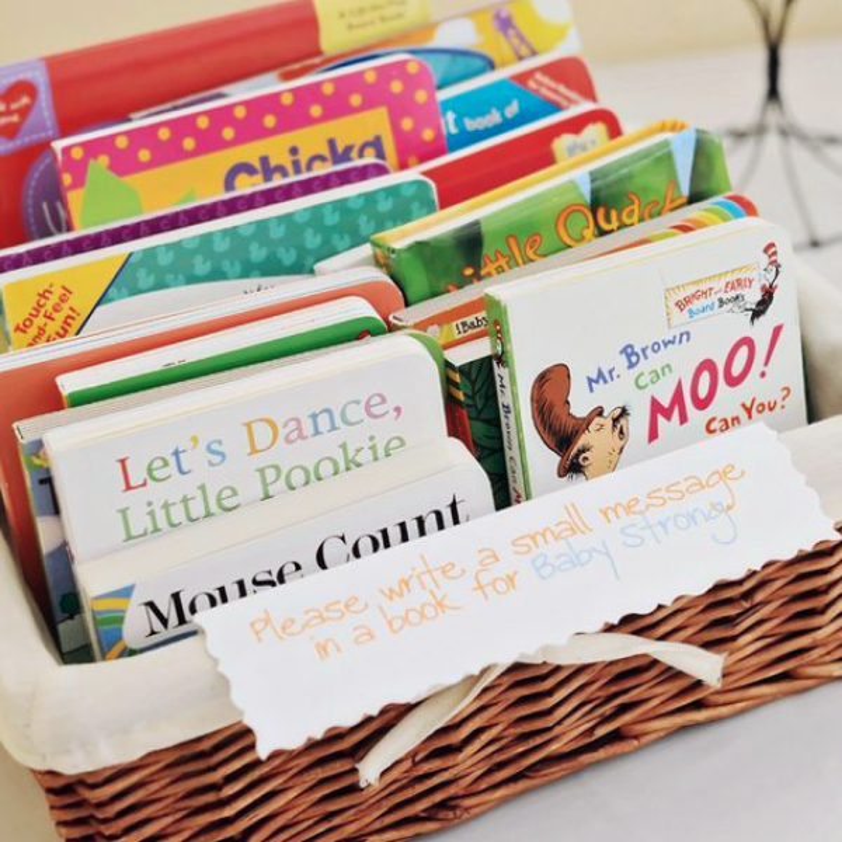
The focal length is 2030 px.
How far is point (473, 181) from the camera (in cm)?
81.5
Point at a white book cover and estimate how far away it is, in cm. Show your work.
Location: (278, 543)
Endpoints: (87, 613), (480, 470)
Apparent size = √((480 - 87)² + (613 - 470)²) = 418 px
True size ≈ 13.8 cm
Depth = focal length · true size / apparent size = 2030 · 13.8 / 418 = 67.0 cm
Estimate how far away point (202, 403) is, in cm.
67.2
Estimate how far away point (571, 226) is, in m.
0.77
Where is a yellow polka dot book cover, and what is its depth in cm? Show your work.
Location: (256, 138)
Endpoints: (62, 180), (435, 98)
Apparent size = √((435 - 62)² + (180 - 98)²) = 382 px
True size ≈ 15.5 cm
Depth = focal length · true size / apparent size = 2030 · 15.5 / 382 = 82.4 cm
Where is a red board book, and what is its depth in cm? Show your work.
Location: (518, 153)
Endpoints: (435, 184), (616, 118)
Apparent size = √((616 - 435)² + (184 - 118)²) = 193 px
True size ≈ 7.8 cm
Depth = focal length · true size / apparent size = 2030 · 7.8 / 193 = 82.0 cm
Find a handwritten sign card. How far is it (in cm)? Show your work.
Location: (511, 584)
Endpoints: (230, 685), (803, 483)
Apparent size = √((803 - 230)² + (685 - 483)²) = 608 px
True size ≈ 19.5 cm
Depth = focal length · true size / apparent size = 2030 · 19.5 / 608 = 65.1 cm
